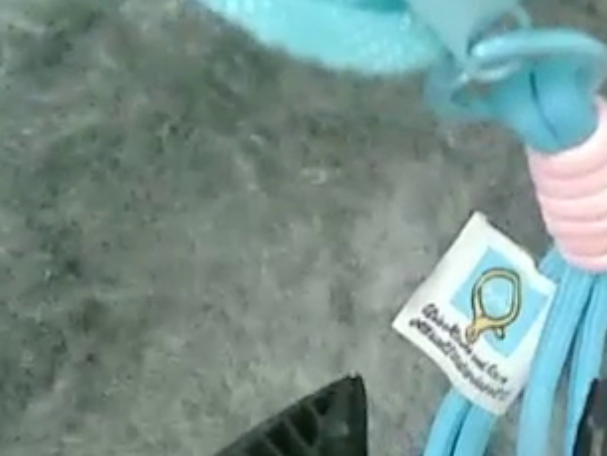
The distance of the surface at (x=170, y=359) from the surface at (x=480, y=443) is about 0.064 meters.
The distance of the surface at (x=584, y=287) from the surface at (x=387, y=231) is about 0.043 meters.
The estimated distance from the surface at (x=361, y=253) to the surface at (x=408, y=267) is 0.010 meters.
